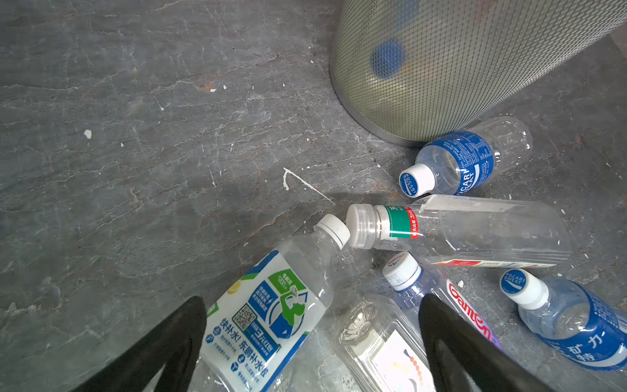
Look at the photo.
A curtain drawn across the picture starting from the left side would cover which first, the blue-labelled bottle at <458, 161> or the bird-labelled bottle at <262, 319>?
the bird-labelled bottle
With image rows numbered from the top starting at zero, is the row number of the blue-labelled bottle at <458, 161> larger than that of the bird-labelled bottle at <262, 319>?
no
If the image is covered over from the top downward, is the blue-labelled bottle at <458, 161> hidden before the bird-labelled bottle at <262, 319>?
yes
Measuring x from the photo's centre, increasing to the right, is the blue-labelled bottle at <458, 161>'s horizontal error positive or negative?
positive
